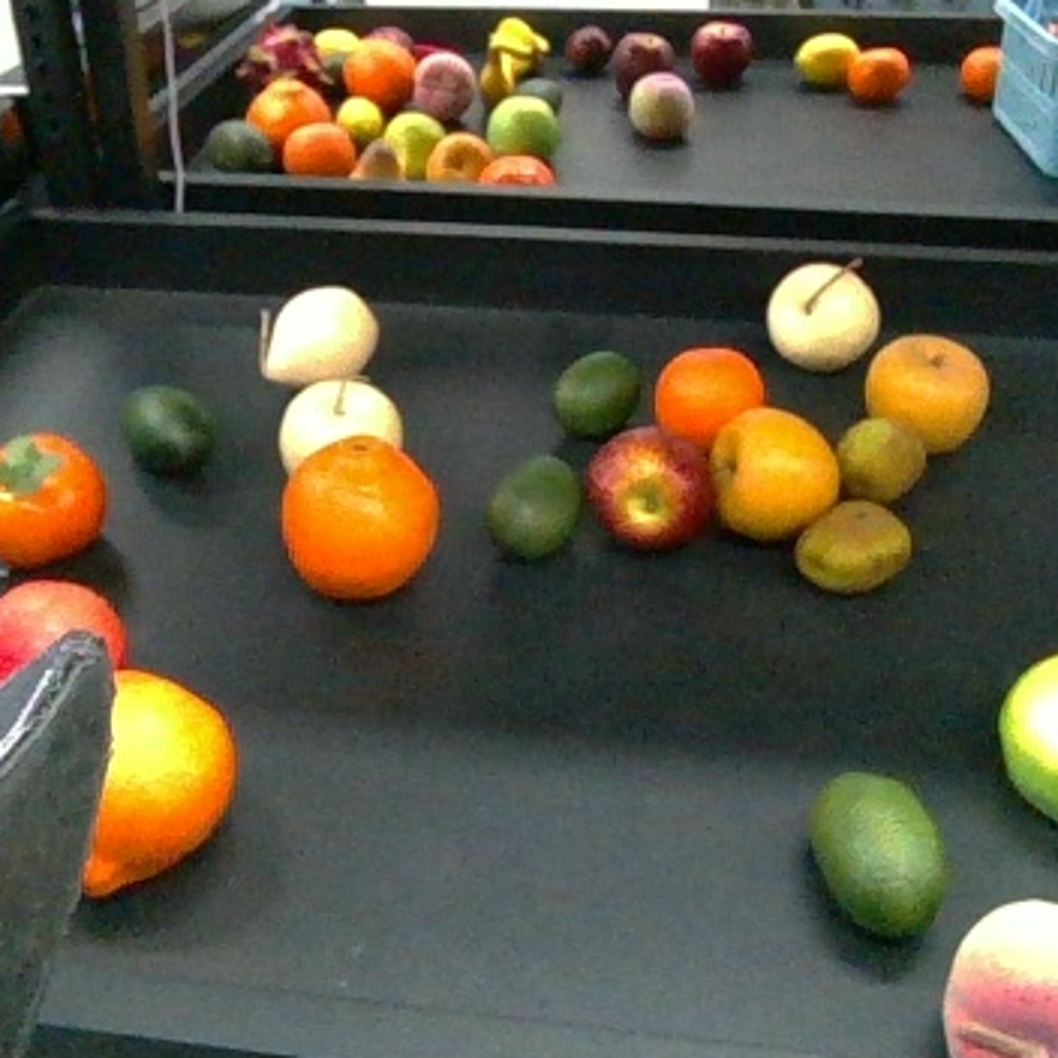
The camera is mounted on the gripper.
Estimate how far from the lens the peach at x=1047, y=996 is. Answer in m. Approximately 0.437 meters.
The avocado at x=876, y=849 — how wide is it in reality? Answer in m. Approximately 0.057 meters.
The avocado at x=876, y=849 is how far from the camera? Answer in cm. Approximately 52.0 centimeters.
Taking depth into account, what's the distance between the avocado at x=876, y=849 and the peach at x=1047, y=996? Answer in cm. Approximately 9.4 centimeters.
